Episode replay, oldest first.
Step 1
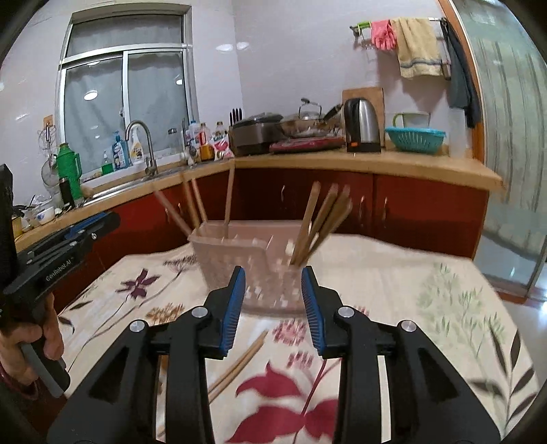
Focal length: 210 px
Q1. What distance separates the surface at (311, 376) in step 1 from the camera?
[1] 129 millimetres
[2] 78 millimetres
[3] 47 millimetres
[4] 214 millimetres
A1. 4

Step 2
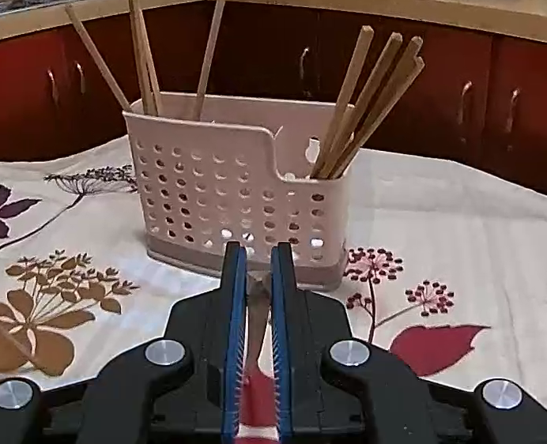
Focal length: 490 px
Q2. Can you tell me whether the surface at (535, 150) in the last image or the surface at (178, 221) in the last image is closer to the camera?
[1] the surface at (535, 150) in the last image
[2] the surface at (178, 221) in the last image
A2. 2

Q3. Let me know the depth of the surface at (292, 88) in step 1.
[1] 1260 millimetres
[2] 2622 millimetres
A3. 1

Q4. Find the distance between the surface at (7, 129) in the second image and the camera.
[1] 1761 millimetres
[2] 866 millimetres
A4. 2

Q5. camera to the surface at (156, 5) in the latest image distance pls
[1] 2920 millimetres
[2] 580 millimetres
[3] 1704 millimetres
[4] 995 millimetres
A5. 4

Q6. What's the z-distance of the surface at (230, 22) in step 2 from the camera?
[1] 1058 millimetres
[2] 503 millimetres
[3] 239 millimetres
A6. 1

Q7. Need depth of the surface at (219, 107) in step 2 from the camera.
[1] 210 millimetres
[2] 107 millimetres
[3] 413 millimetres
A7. 3

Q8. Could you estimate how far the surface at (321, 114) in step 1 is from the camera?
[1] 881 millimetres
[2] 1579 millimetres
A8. 1

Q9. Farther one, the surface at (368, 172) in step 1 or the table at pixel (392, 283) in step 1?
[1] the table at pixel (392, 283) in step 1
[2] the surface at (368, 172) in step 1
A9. 2

